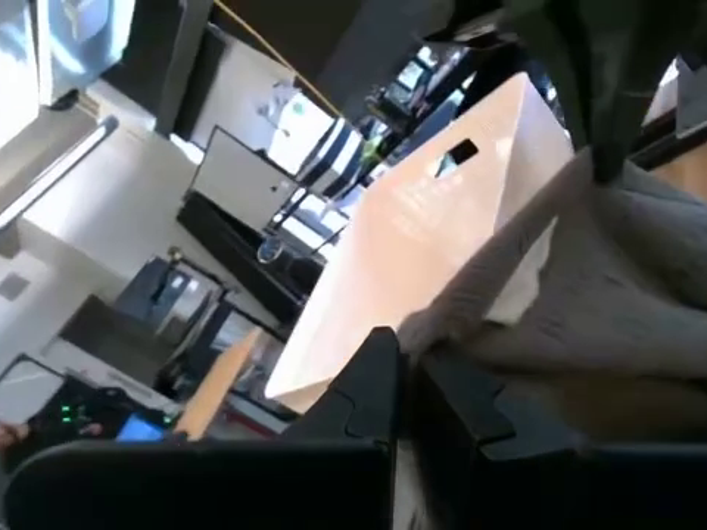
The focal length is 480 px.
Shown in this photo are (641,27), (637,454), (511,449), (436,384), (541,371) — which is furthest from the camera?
(641,27)

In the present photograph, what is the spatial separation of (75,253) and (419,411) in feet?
13.12

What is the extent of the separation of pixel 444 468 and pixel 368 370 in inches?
0.80

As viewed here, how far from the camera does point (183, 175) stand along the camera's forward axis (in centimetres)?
379.1

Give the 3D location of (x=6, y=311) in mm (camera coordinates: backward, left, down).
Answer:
(-3332, 2441, 327)

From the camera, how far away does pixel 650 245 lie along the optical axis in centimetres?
14.9

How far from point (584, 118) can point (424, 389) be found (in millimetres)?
165

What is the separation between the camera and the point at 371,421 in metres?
0.06

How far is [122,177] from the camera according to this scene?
144.08 inches

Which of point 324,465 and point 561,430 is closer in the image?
point 324,465

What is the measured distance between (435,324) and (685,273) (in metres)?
0.10

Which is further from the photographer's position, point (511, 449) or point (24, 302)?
point (24, 302)

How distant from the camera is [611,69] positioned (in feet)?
0.60

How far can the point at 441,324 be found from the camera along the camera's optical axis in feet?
0.34

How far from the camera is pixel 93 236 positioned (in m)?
3.56

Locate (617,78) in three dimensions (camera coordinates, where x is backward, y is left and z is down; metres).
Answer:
(-0.183, -0.102, -0.072)

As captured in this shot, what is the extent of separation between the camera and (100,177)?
361.3 cm

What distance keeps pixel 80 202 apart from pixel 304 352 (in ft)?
11.96

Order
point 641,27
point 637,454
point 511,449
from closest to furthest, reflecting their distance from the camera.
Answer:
point 637,454 < point 511,449 < point 641,27

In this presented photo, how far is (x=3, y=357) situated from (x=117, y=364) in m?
0.73

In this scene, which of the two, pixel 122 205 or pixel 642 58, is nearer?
pixel 642 58

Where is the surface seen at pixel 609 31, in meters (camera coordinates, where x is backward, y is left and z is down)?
(-0.179, -0.097, -0.088)

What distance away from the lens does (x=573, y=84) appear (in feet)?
0.65
